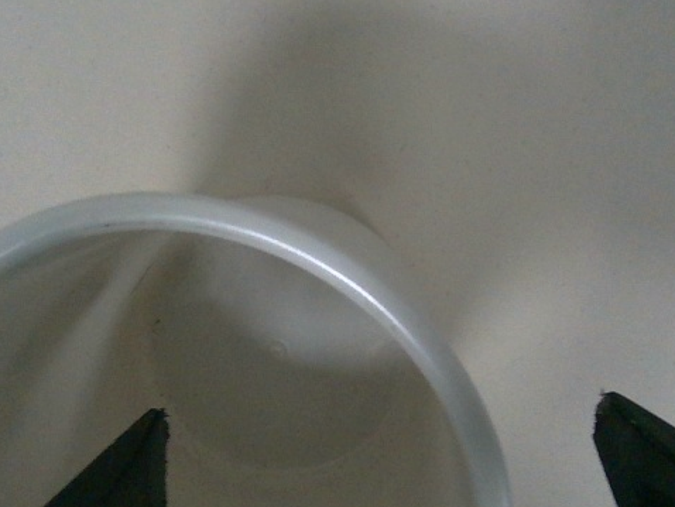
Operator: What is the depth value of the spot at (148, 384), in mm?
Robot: Approximately 151 millimetres.
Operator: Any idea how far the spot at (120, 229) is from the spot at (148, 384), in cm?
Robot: Approximately 8.9 centimetres.
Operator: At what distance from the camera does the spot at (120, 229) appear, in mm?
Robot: Approximately 75 millimetres.
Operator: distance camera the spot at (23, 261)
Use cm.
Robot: Approximately 7.6 centimetres.
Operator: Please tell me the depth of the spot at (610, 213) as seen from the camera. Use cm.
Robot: Approximately 15.2 centimetres.
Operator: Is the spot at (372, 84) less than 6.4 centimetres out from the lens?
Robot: No.
